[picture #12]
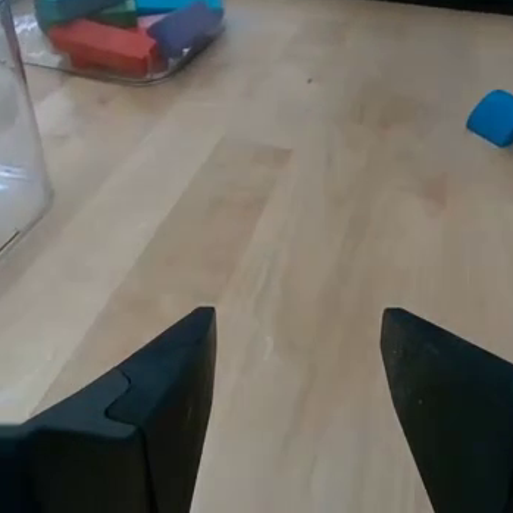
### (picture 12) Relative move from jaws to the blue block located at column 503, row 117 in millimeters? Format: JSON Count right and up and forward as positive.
{"right_mm": 141, "up_mm": 35, "forward_mm": 203}

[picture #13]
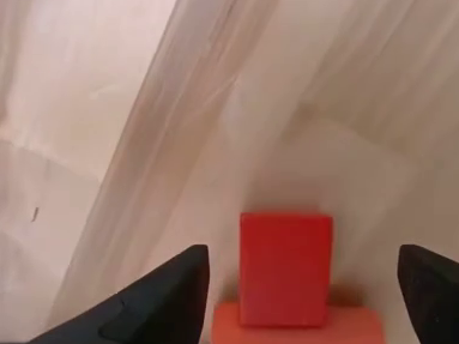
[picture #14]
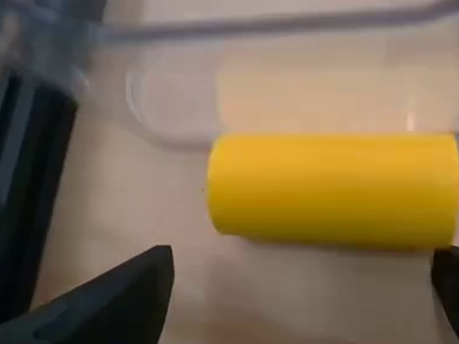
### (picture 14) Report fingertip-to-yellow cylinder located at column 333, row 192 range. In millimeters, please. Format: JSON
{"value_mm": 28}

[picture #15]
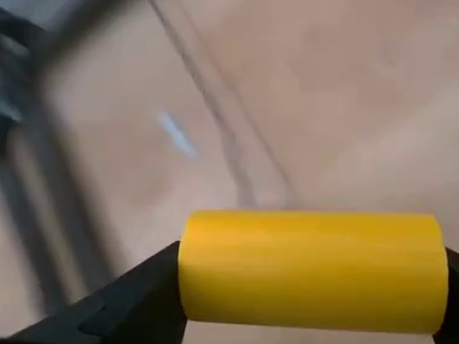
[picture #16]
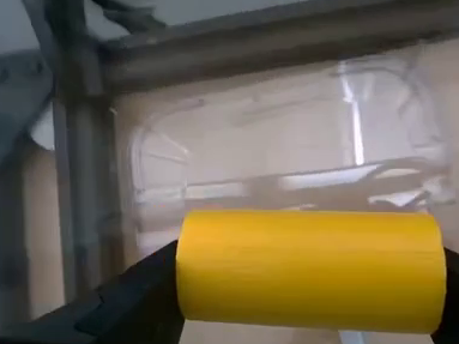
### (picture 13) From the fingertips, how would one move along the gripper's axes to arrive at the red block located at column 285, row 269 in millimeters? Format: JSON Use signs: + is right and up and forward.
{"right_mm": -3, "up_mm": -7, "forward_mm": 10}

